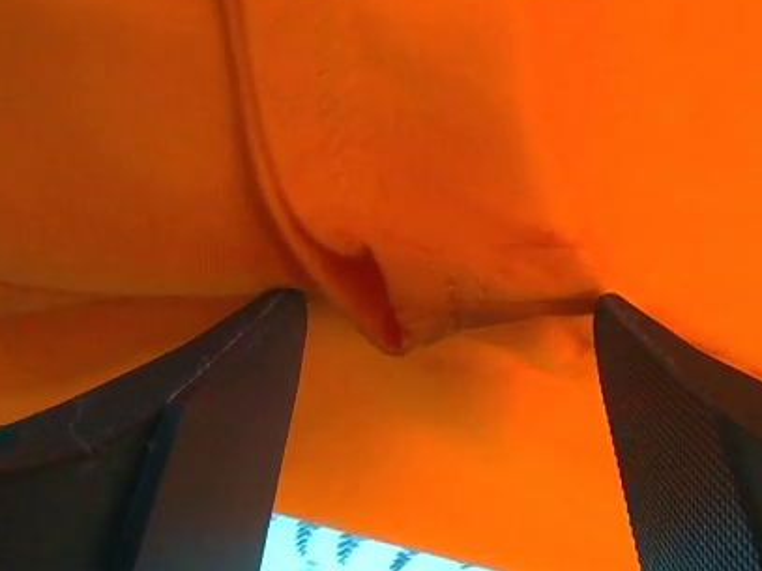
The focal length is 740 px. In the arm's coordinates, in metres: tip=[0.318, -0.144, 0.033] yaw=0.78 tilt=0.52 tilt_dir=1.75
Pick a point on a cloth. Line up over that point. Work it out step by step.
Cloth: pixel (454, 53)
Spot straight below the gripper: (434, 293)
Error right in the image ≈ 0.005 m
Error up in the image ≈ 0.050 m
Image right, in the arm's axes = (cos(yaw), sin(yaw)) = (cos(0.78), sin(0.78)) = (0.711, 0.703)
Image up, in the arm's axes = (-sin(yaw), cos(yaw)) = (-0.703, 0.711)
Move = error right · image right + error up · image up = 0.005 · (0.711, 0.703) + 0.050 · (-0.703, 0.711) = (-0.032, 0.039) m
New position = tip + move = (0.318, -0.144) + (-0.032, 0.039) = (0.286, -0.105) m
Length of the move = √((-0.032)² + 0.039²) = 0.050 m
Already lined up (within 0.02 m)? 0.050 ≥ 0.02, so no
